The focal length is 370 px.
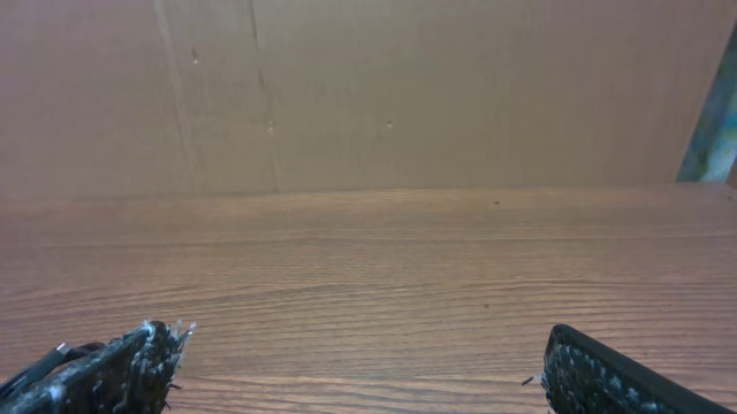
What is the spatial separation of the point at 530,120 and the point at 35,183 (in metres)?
0.865

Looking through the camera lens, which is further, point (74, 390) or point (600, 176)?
point (600, 176)

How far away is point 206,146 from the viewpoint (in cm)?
62.4

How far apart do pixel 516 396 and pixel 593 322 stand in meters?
0.121

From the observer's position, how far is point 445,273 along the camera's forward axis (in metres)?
0.423

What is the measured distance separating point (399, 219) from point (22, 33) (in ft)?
2.071

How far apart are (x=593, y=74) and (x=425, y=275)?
40.6 cm

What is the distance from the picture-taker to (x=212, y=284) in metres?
0.422

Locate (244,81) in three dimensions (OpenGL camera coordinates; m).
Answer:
(-0.187, 0.193, -0.577)

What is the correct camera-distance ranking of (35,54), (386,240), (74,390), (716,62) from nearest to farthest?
1. (74,390)
2. (386,240)
3. (716,62)
4. (35,54)

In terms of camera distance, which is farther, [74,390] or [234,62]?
[234,62]

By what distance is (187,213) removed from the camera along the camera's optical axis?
59.4 centimetres

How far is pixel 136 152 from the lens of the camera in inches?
24.93

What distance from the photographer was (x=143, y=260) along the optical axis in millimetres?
473

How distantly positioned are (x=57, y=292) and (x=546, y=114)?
69.6 cm

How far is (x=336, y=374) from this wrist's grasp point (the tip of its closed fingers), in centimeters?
23.7

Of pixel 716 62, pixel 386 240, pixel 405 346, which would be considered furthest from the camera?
pixel 716 62

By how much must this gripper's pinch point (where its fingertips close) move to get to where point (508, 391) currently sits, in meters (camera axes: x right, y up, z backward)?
(0.110, -0.108, -0.190)

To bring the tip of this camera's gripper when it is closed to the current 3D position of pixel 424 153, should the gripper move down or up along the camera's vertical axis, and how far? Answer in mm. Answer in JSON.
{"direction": "up", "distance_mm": 121}

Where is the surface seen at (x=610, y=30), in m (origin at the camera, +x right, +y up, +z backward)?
(0.346, 0.248, -0.522)

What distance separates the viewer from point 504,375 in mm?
297

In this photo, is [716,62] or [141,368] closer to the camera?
[141,368]

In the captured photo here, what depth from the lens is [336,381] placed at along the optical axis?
0.984 feet

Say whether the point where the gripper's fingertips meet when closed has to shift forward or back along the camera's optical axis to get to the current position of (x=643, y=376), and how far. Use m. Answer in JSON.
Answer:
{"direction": "back", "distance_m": 0.027}

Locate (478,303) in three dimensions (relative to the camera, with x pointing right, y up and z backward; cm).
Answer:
(11.4, -9.8, -37.5)

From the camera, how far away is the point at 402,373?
305 mm

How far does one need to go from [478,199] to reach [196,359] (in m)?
0.446
